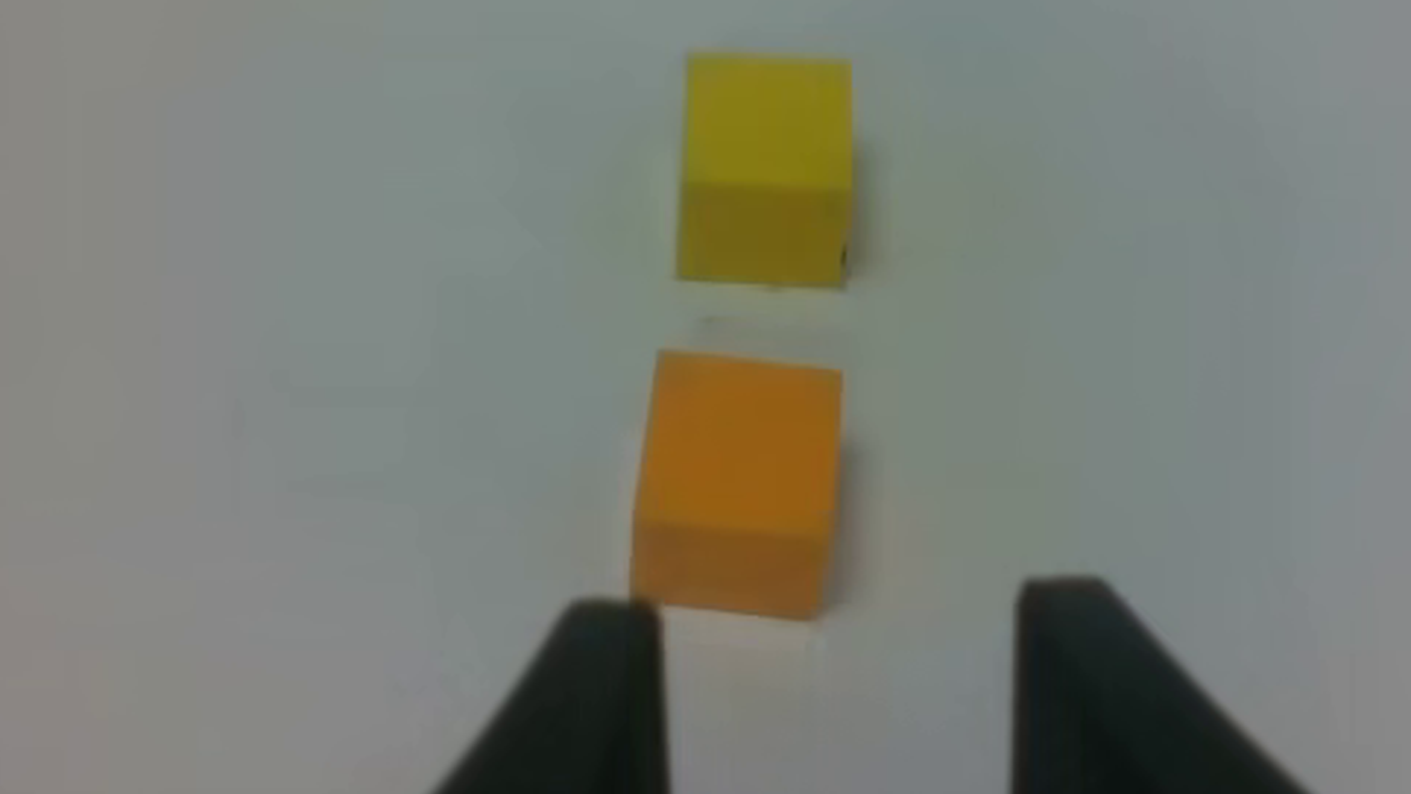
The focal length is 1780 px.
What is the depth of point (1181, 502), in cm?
41.4
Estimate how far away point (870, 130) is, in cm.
47.9
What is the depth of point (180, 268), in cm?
43.5
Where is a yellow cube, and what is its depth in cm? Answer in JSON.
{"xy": [765, 168], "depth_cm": 41.5}
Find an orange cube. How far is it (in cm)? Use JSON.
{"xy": [736, 481], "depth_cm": 36.3}
